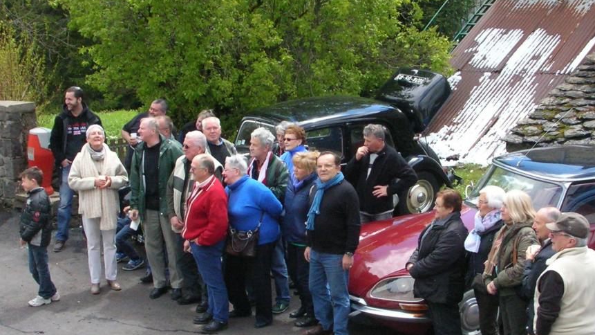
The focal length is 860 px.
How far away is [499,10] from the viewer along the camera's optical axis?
56.2 ft

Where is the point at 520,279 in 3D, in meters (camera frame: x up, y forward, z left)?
(-0.79, 6.01, -1.58)

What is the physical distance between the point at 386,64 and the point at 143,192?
23.3 ft

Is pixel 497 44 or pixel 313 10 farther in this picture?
pixel 497 44

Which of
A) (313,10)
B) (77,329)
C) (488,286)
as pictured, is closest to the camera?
(488,286)

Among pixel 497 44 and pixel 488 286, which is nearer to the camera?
pixel 488 286

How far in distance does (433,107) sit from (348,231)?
703 cm

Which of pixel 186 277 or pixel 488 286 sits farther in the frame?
pixel 186 277

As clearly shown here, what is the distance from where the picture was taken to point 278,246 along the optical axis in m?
8.49

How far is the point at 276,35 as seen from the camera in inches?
502

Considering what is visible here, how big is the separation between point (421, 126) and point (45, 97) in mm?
9964

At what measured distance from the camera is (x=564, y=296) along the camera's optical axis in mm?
5509

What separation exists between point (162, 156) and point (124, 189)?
1.66 m

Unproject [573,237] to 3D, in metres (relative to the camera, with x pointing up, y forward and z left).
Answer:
(-0.45, 5.47, -1.79)

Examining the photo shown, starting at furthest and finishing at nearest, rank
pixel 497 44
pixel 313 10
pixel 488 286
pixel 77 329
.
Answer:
pixel 497 44 > pixel 313 10 > pixel 77 329 > pixel 488 286

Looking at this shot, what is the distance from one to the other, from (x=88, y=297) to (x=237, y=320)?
172 centimetres

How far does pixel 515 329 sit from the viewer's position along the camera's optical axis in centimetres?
613

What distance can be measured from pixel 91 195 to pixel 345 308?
3.11 metres

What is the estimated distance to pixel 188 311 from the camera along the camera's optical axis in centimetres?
863

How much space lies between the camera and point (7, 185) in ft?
38.9

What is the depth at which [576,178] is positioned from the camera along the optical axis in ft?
25.5

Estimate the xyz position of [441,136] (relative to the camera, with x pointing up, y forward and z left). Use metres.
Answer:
(0.53, 14.56, -2.47)

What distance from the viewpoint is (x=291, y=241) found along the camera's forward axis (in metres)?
8.21
